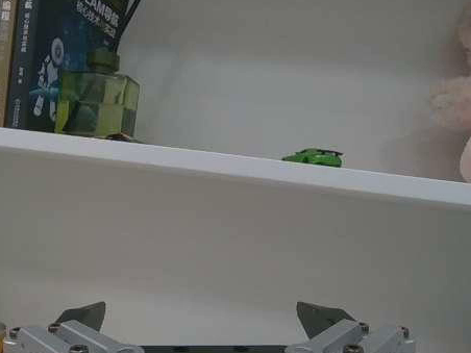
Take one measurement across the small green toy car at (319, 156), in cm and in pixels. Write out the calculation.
Actual span ≈ 4.9 cm
Endpoints: (295, 154), (341, 159)
Apparent span = √((341 - 295)² + (159 - 154)²) = 46 px
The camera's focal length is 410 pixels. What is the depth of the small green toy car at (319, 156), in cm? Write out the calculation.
Distance from the camera = focal length × actual span / apparent span = 410 × 4.9 / 46 = 43.7 cm
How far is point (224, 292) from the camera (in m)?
0.613
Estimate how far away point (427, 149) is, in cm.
56.1
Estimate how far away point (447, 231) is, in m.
0.566
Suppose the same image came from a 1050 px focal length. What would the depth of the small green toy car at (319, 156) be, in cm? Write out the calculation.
Distance from the camera = focal length × actual span / apparent span = 1050 × 4.9 / 46 = 111.8 cm
